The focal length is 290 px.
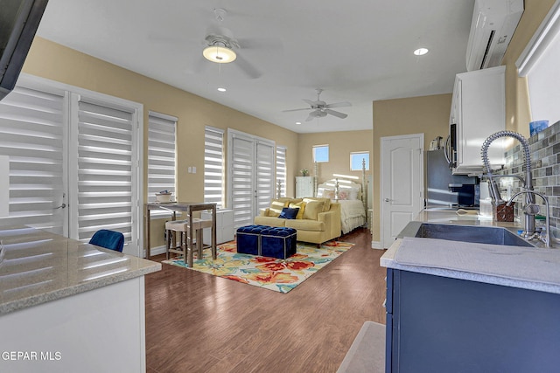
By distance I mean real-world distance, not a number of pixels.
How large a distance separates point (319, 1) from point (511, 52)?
64.0 inches

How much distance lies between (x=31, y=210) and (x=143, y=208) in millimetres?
1346

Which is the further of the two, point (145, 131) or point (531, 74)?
point (145, 131)

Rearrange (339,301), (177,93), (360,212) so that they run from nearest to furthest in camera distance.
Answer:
(339,301)
(177,93)
(360,212)

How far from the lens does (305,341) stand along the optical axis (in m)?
2.14

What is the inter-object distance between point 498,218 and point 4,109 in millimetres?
4771

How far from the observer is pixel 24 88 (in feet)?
10.5

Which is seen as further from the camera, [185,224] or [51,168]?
[185,224]

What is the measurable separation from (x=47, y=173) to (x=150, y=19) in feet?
7.05

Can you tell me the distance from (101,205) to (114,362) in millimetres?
3468

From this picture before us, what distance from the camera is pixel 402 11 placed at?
8.96 feet

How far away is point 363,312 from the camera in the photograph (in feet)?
8.70

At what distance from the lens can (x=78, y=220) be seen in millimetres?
3666

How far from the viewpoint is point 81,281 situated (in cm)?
92

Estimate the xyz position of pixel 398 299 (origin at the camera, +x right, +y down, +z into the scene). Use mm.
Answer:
(403, 383, 973)

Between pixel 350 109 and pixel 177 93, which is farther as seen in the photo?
pixel 350 109

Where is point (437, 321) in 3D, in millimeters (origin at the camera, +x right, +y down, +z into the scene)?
(510, 438, 925)

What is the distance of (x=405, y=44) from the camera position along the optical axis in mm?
3379

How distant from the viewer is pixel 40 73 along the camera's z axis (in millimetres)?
3299

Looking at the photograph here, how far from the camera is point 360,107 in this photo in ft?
19.9

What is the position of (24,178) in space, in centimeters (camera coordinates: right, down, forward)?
(-284, -9, 318)

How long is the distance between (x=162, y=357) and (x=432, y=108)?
5380 millimetres

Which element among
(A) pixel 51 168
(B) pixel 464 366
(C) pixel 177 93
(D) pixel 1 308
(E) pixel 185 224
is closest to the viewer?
(D) pixel 1 308
